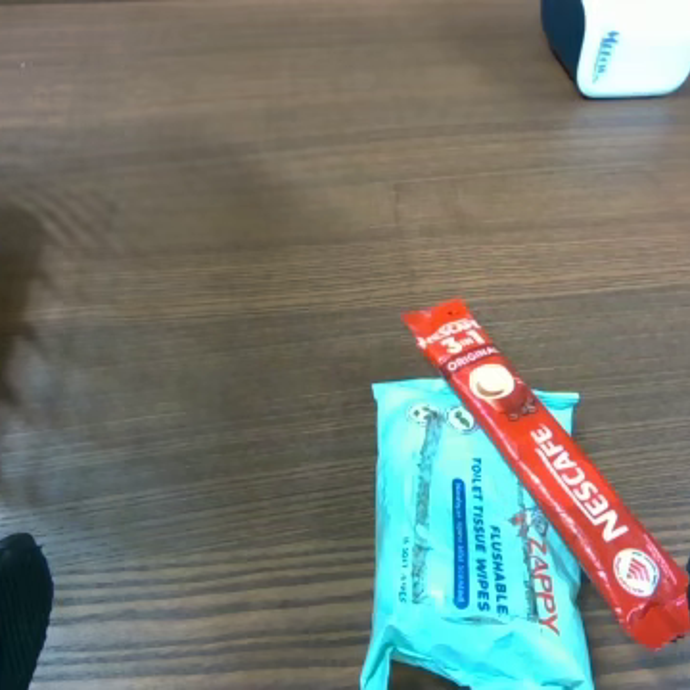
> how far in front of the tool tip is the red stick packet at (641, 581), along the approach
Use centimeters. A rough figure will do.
The red stick packet at (641, 581) is 7 centimeters ahead.
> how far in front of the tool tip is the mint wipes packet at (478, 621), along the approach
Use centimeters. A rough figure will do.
The mint wipes packet at (478, 621) is 6 centimeters ahead.
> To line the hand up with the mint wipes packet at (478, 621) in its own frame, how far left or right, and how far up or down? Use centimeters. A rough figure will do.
To center the mint wipes packet at (478, 621) on the tool axis, the gripper moves 3 centimeters to the right and 9 centimeters down.
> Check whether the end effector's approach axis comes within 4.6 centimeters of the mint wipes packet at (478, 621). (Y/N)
N
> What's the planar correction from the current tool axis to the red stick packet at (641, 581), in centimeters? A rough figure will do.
The in-plane displacement from the gripper axis to the red stick packet at (641, 581) amounts to 9 centimeters to the right and 8 centimeters down.
